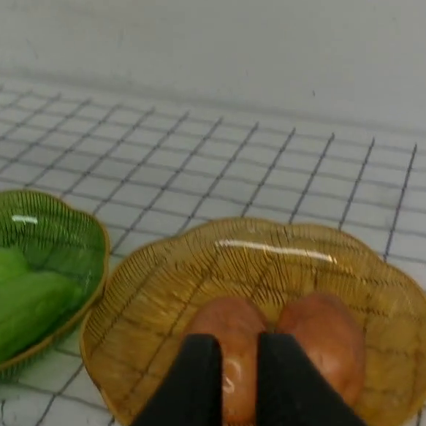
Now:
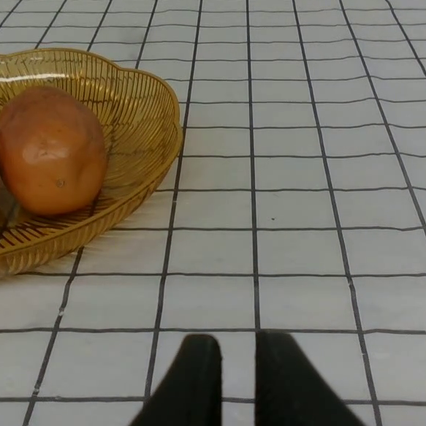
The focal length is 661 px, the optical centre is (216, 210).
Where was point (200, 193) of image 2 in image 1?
out of view
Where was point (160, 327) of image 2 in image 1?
out of view
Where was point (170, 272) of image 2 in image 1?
out of view
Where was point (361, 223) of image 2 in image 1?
out of view
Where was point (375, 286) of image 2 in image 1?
out of view
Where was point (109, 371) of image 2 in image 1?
out of view
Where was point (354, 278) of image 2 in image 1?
out of view
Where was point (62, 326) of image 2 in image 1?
out of view
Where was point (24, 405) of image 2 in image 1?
out of view
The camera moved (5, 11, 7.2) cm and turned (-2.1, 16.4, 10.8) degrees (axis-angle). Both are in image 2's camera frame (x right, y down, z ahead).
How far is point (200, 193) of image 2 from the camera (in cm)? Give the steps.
Match in image 1: out of view, so can't triangulate
Estimated depth ≈ 40.6 cm
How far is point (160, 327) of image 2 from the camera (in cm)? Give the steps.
Match in image 1: out of view, so can't triangulate
Estimated depth ≈ 31.4 cm
